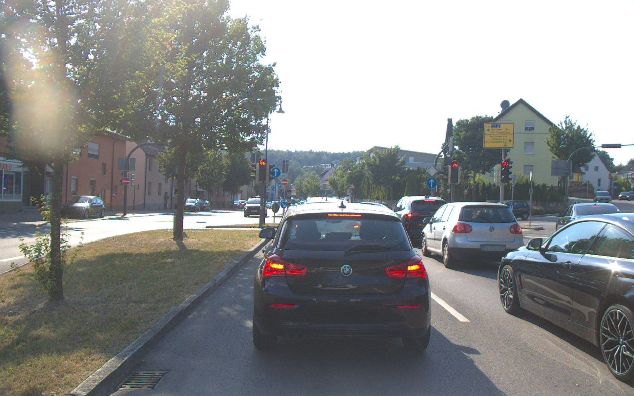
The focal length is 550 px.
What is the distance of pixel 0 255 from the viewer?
45.2 ft

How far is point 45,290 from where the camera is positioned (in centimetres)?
717

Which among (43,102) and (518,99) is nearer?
(43,102)

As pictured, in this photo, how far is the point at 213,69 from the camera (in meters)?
15.8

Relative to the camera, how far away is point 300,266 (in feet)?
16.0

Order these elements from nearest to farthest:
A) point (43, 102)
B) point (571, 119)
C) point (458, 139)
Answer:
point (43, 102) → point (458, 139) → point (571, 119)

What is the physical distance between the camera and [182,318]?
6.70 metres

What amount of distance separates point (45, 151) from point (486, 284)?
1108 inches

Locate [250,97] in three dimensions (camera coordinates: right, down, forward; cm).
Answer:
(-196, -283, 1606)

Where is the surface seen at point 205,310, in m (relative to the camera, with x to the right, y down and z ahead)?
(-1.50, 1.44, 7.37)

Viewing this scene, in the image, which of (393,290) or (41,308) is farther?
(41,308)

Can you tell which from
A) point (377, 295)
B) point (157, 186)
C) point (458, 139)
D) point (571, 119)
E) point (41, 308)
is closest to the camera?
point (377, 295)

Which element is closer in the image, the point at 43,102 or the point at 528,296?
the point at 43,102

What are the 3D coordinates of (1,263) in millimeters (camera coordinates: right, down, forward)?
(-6962, 1374, 12113)

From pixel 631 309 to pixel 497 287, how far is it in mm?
5043

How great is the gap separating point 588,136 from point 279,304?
6068 centimetres

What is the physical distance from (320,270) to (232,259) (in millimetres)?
7881

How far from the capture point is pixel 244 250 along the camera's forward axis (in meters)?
14.8

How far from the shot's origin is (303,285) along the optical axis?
16.0 feet

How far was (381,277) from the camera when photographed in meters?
4.86

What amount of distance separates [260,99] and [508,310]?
12.2 m

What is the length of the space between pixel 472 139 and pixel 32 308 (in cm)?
5042

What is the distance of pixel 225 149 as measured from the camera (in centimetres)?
1773
